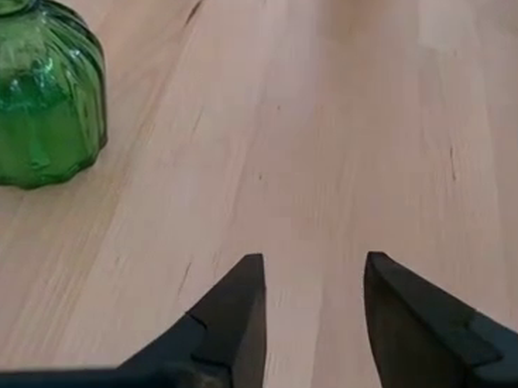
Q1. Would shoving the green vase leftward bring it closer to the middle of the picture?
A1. no

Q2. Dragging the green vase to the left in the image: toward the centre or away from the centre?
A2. away from the centre

